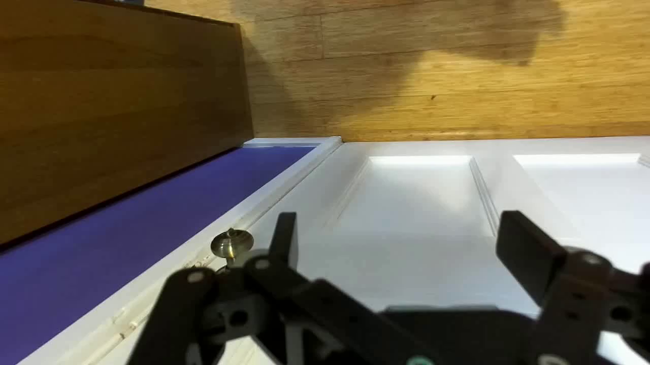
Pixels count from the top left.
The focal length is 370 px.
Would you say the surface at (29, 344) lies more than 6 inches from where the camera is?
Yes.
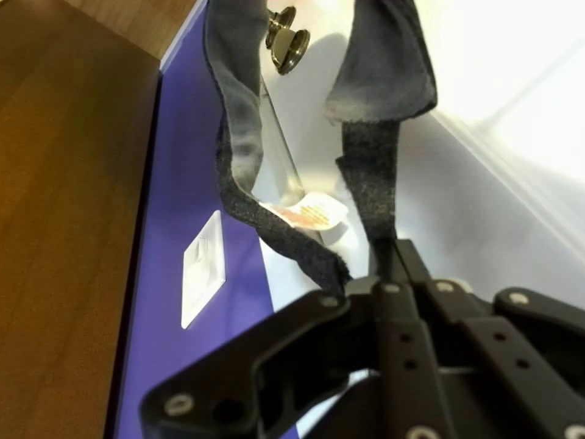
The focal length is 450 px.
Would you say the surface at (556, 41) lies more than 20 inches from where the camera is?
No.
